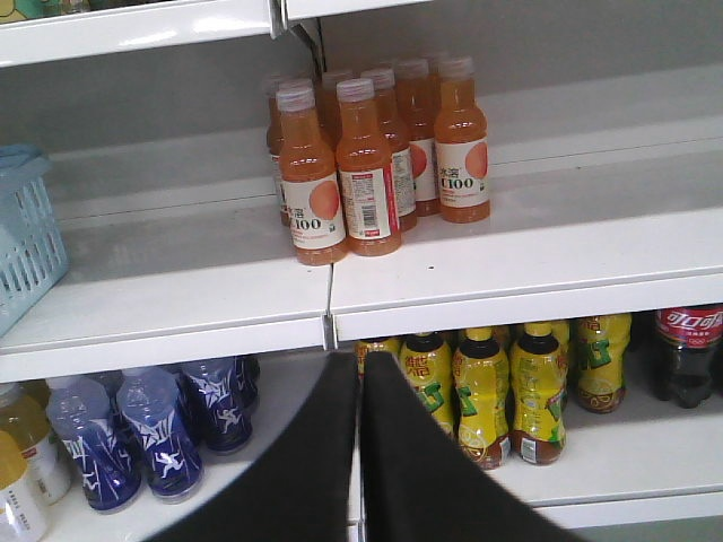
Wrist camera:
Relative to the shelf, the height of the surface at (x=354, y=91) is 187 millimeters.
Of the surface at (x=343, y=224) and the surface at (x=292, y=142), the surface at (x=343, y=224) is lower.
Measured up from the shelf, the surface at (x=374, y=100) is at 174 millimeters.
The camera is 299 millimeters above the shelf.
